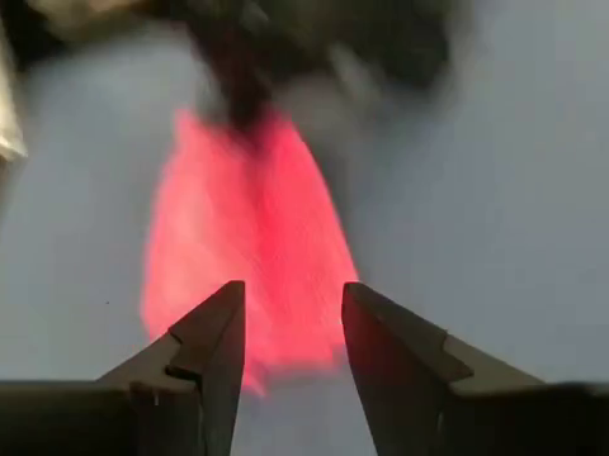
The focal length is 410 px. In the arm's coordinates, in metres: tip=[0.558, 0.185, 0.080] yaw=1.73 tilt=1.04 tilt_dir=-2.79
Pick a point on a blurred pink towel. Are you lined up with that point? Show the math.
Blurred pink towel: at (245, 241)
Spot straight below the gripper: (332, 374)
Gap right in the picture ≈ -0.035 m
Gap up in the picture ≈ 0.066 m
Picture right, in the arm's axes = (cos(yaw), sin(yaw)) = (cos(1.73), sin(1.73)) = (-0.159, 0.987)
Picture up, in the arm's axes = (-sin(yaw), cos(yaw)) = (-0.987, -0.159)
Move = gap right * picture right + gap up * picture up = -0.035 * (-0.159, 0.987) + 0.066 * (-0.987, -0.159) = (-0.060, -0.045) m
New position = tip + move = (0.558, 0.185) + (-0.060, -0.045) = (0.498, 0.140) m
Length of the move = sqrt((-0.060)^2 + (-0.045)^2) = 0.075 m
Lined up (within 0.02 m)? 0.075 >= 0.02, so no
